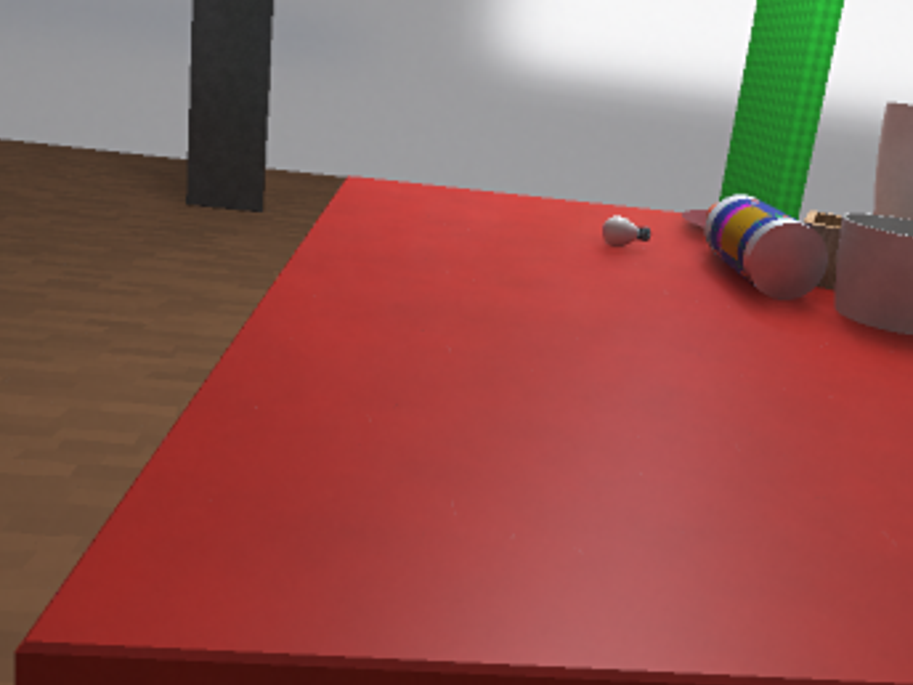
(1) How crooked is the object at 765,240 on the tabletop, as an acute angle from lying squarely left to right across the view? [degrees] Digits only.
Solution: 89
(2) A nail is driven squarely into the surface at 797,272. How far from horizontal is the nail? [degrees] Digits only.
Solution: 0
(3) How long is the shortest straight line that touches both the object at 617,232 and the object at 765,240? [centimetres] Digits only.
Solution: 5
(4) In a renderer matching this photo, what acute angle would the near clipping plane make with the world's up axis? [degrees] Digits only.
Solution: 19
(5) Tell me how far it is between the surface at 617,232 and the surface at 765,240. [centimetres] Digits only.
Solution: 16
